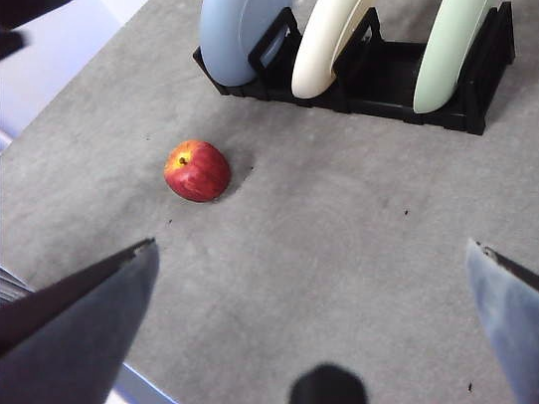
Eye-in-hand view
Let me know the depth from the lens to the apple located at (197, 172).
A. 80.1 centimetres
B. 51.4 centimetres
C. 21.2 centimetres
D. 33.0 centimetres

B

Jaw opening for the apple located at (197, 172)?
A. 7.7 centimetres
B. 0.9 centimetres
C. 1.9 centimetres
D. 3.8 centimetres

A

